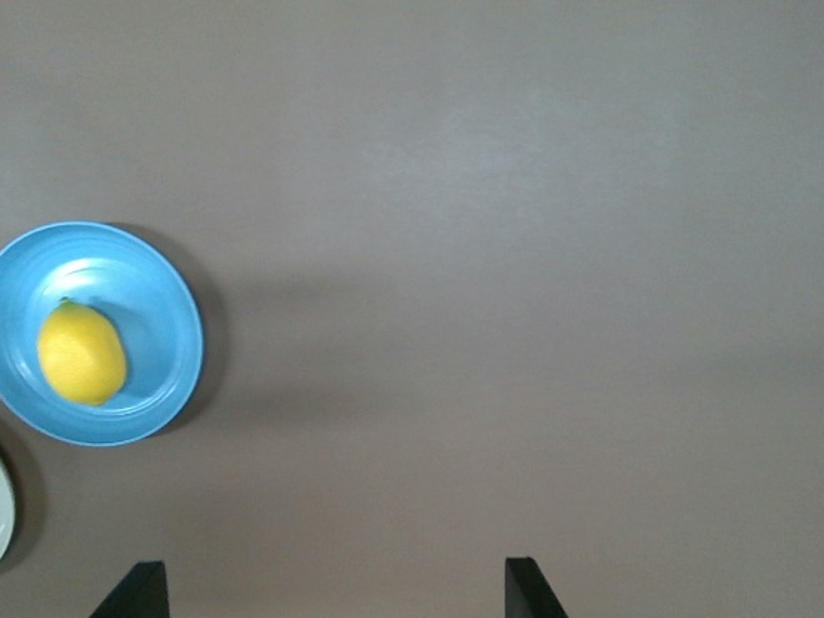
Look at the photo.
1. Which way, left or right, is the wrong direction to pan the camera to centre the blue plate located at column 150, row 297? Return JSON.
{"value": "right"}
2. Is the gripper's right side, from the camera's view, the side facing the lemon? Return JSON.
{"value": "no"}
